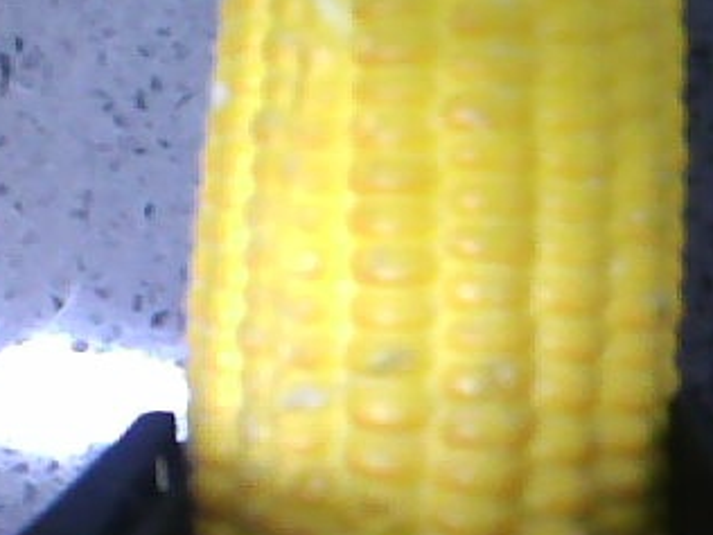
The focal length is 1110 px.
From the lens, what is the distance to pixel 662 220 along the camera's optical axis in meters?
0.101

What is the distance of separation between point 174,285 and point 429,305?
56mm

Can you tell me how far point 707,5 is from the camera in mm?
136

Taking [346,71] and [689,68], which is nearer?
[346,71]

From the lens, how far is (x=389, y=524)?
0.319ft

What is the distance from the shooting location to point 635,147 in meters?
0.097

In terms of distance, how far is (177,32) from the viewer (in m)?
0.142

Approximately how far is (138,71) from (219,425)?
0.058m

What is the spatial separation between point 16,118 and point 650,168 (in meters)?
0.085

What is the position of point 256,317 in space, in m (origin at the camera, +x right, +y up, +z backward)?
(-0.009, -0.004, -0.102)

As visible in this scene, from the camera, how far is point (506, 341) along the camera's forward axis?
9.6 centimetres

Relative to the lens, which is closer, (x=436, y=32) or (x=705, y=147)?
(x=436, y=32)

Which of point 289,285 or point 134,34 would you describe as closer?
point 289,285

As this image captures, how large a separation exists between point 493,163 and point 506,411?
0.070ft

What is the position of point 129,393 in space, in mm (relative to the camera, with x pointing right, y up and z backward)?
(-29, -16, -145)

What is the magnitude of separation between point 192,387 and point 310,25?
3.7 centimetres

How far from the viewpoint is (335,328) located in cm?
9.8

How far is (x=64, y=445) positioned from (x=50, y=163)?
0.119ft

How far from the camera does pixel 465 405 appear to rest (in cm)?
9.6

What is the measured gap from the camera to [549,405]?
0.097m

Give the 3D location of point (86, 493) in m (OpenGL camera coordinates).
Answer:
(-0.023, -0.019, -0.096)
